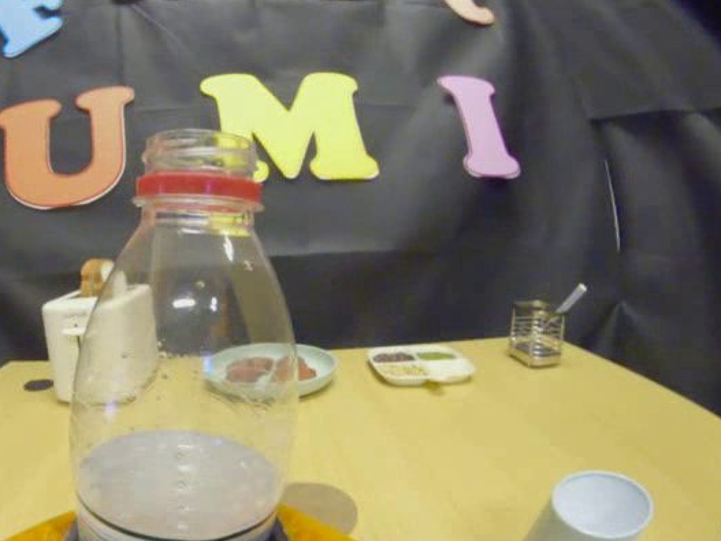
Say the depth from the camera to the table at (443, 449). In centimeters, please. 41.4 cm.
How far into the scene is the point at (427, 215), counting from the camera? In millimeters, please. 971 mm.
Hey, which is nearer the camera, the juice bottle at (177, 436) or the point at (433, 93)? The juice bottle at (177, 436).
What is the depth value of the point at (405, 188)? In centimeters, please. 96.3 cm.
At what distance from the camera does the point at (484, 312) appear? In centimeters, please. 101.9 cm.
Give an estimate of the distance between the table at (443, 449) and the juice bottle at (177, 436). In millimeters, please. 386 mm.
